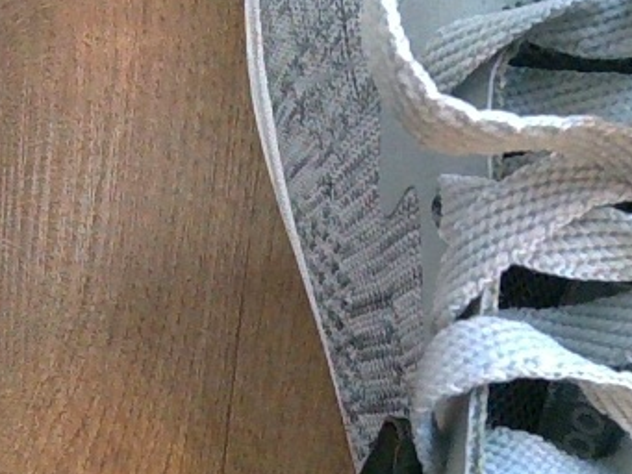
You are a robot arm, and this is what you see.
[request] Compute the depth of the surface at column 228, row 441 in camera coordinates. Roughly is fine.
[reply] 17 cm
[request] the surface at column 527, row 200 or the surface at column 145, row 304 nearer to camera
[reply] The surface at column 527, row 200
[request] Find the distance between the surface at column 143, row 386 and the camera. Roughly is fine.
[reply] 17 cm
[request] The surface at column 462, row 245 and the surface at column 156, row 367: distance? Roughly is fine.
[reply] 12 cm
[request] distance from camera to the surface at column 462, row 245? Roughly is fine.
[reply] 7 cm
